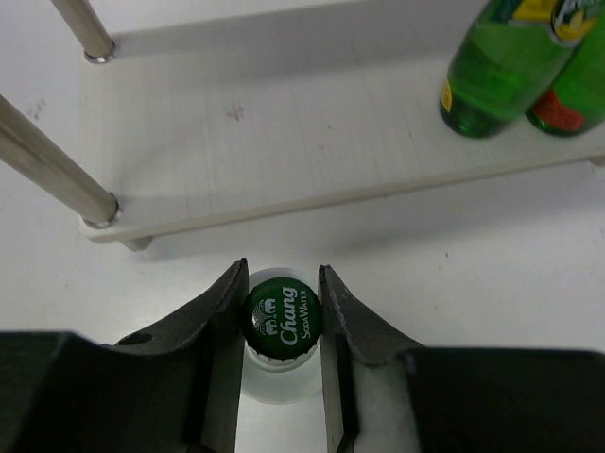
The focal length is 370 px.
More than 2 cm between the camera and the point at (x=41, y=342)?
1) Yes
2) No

1

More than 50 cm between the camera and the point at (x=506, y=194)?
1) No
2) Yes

1

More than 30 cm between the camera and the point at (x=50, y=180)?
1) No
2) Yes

1

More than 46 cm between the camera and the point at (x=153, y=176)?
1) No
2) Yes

1

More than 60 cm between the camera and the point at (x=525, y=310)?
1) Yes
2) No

2

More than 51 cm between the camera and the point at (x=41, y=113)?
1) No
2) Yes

1

